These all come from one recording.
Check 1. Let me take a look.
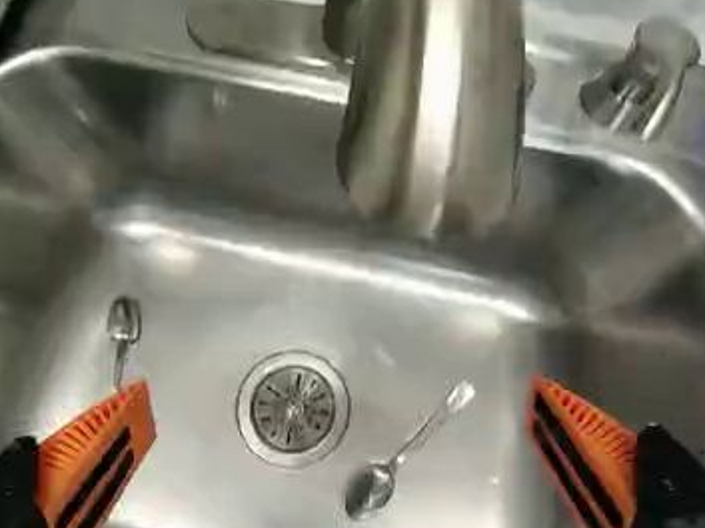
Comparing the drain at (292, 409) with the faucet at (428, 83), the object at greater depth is the drain.
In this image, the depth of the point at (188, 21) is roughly 0.360 metres.
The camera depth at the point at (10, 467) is 0.117 metres.
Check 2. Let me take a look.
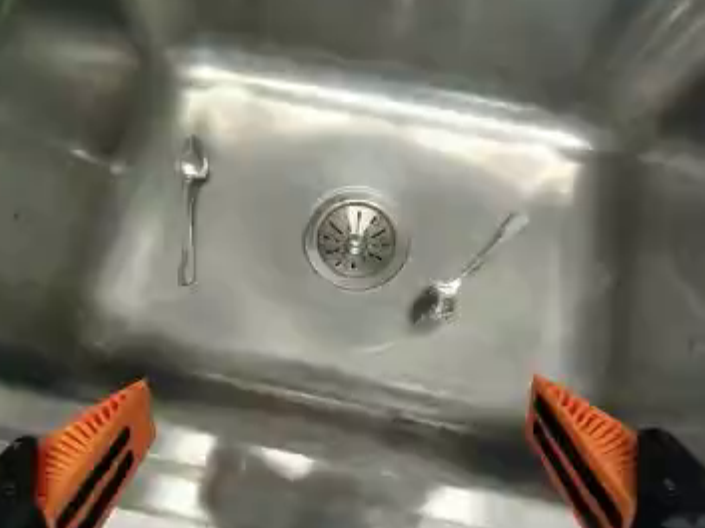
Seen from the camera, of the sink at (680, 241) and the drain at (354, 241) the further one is the drain.
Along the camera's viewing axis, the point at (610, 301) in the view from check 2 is 0.469 metres out.
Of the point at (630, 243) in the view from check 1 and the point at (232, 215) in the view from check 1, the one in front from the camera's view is the point at (630, 243) in the view from check 1.
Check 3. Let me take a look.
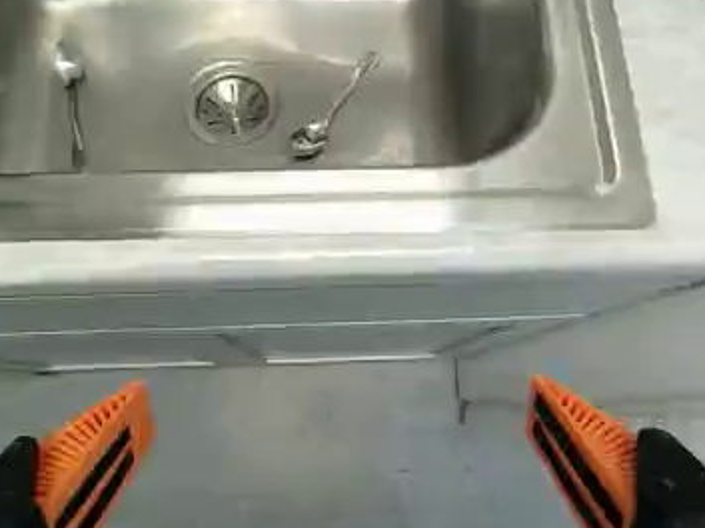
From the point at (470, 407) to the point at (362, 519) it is 0.343 metres.
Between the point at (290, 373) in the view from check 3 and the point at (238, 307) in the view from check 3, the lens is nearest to the point at (238, 307) in the view from check 3.
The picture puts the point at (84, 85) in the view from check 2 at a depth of 0.417 metres.
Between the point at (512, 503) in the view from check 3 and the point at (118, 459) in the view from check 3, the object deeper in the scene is the point at (512, 503) in the view from check 3.
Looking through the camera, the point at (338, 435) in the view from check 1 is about 0.471 metres away.
